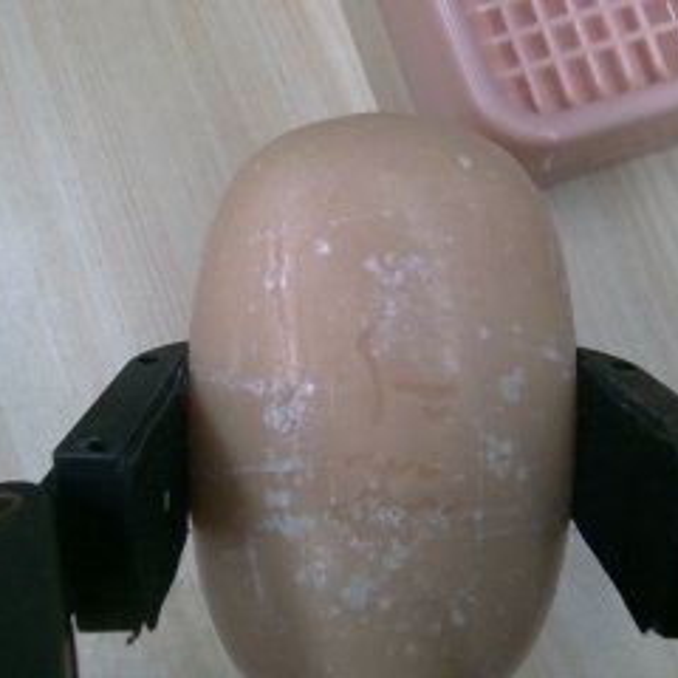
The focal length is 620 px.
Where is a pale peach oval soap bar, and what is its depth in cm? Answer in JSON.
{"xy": [379, 408], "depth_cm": 6.9}
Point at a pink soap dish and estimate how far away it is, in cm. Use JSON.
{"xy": [589, 80], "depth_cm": 14.9}
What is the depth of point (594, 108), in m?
0.143
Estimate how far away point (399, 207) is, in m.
0.071
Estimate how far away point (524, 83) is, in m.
0.145
